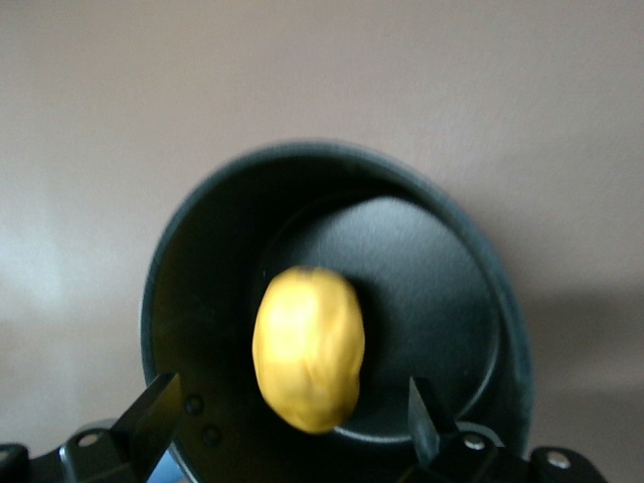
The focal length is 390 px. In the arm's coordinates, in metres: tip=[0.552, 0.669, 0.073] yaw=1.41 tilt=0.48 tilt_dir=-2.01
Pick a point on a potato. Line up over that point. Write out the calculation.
Potato: pixel (308, 347)
Going straight down, the gripper lands at: (320, 370)
Error right in the image ≈ -0.006 m
Error up in the image ≈ 0.011 m
Image right, in the arm's axes = (cos(yaw), sin(yaw)) = (cos(1.41), sin(1.41)) = (0.160, 0.987)
Image up, in the arm's axes = (-sin(yaw), cos(yaw)) = (-0.987, 0.160)
Move = error right × image right + error up × image up = -0.006 × (0.160, 0.987) + 0.011 × (-0.987, 0.160) = (-0.012, -0.004) m
New position = tip + move = (0.552, 0.669) + (-0.012, -0.004) = (0.540, 0.665) m
Distance to move = √((-0.012)² + (-0.004)²) = 0.013 m
Already lined up (within 0.02 m)? 0.013 < 0.02, so yes
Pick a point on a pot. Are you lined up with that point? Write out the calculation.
Pot: pixel (201, 293)
Going straight down, the gripper lands at: (320, 370)
Error right in the image ≈ -0.080 m
Error up in the image ≈ 0.033 m
Image right, in the arm's axes = (cos(yaw), sin(yaw)) = (cos(1.41), sin(1.41)) = (0.160, 0.987)
Image up, in the arm's axes = (-sin(yaw), cos(yaw)) = (-0.987, 0.160)
Move = error right × image right + error up × image up = -0.080 × (0.160, 0.987) + 0.033 × (-0.987, 0.160) = (-0.045, -0.074) m
New position = tip + move = (0.552, 0.669) + (-0.045, -0.074) = (0.507, 0.595) m
Distance to move = √((-0.045)² + (-0.074)²) = 0.087 m
Lined up (within 0.02 m)? 0.087 ≥ 0.02, so no
